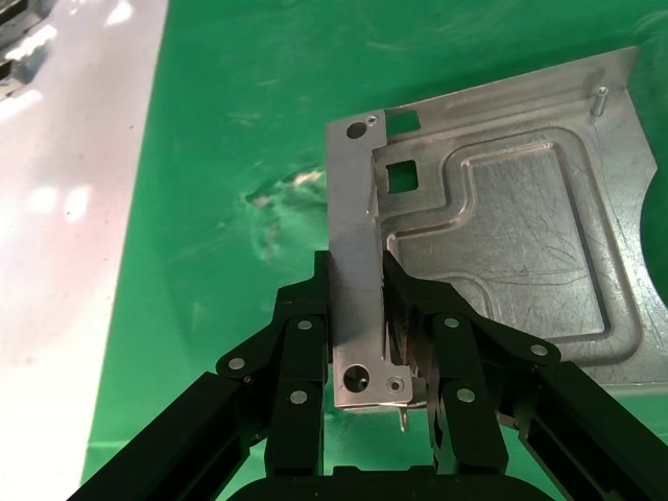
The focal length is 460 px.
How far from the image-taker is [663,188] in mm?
172

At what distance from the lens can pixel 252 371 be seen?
0.106 m

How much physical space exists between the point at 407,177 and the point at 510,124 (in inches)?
1.90

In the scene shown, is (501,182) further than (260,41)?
No

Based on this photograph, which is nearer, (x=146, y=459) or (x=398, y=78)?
(x=146, y=459)

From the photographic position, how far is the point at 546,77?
0.187 m

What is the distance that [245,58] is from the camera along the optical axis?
0.889 ft

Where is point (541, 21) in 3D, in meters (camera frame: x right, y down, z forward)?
(0.094, -0.104, 0.208)

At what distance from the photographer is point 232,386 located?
0.101m

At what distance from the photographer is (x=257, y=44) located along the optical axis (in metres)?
0.270

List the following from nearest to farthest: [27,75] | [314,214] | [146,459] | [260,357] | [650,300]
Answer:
[146,459]
[260,357]
[650,300]
[314,214]
[27,75]

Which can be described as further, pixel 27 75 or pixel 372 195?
pixel 27 75

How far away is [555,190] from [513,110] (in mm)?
40

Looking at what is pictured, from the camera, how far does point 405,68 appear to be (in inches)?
8.96

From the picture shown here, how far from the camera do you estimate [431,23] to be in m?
0.228

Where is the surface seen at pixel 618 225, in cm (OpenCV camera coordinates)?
(10.7, -0.9, 17.2)

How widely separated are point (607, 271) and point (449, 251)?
0.188 feet

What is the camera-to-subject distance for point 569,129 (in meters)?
0.187

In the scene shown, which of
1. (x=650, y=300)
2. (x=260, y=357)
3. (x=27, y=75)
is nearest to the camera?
(x=260, y=357)

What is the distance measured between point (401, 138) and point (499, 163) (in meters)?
0.045

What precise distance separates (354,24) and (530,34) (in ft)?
0.299

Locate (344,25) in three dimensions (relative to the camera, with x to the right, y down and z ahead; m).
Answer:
(0.006, -0.123, 0.249)

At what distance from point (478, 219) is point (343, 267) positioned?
65 millimetres
